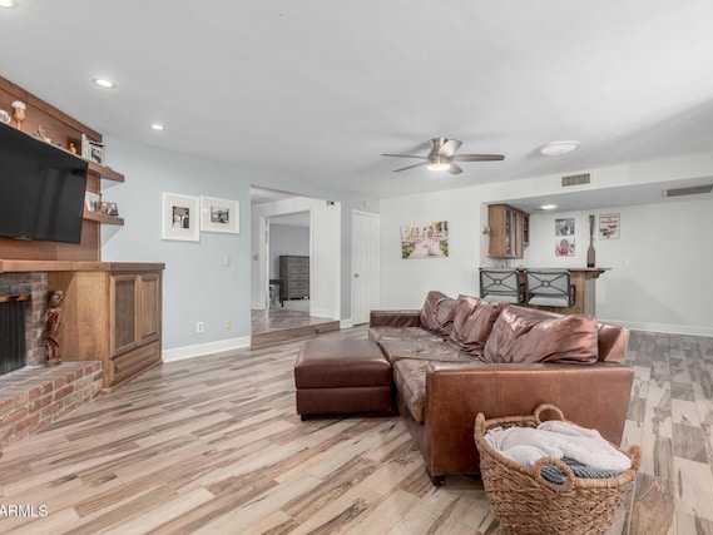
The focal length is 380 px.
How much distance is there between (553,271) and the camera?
15.5ft

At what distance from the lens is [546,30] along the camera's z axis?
205 cm

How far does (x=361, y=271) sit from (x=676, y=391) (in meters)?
4.64

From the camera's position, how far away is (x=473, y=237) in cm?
608

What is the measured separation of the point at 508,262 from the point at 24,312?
663 cm

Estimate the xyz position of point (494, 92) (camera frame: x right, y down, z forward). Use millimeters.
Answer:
(1019, -1297, 2786)

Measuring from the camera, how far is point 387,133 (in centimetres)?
365

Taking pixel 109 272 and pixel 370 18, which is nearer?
pixel 370 18

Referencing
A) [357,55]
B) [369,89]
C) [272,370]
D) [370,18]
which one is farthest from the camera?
[272,370]

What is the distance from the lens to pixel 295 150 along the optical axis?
14.0 ft

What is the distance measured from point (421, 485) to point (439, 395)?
1.61 feet

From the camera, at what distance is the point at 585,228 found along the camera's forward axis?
679 cm

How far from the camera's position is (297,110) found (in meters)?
3.17

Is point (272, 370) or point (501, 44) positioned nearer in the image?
point (501, 44)

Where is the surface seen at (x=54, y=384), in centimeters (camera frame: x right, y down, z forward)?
(-213, 82, 268)

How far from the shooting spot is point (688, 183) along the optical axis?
15.2ft

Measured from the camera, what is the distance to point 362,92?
2.79 meters

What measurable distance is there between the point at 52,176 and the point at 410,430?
3.13 meters

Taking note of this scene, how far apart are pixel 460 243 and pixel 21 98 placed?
216 inches

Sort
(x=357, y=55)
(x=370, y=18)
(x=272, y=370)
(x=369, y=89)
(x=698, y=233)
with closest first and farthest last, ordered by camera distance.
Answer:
(x=370, y=18), (x=357, y=55), (x=369, y=89), (x=272, y=370), (x=698, y=233)

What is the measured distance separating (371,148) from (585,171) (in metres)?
3.02

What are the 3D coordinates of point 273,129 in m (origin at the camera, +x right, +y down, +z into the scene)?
(-0.78, -1.31, 3.59)

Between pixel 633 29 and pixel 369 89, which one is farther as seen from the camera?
pixel 369 89
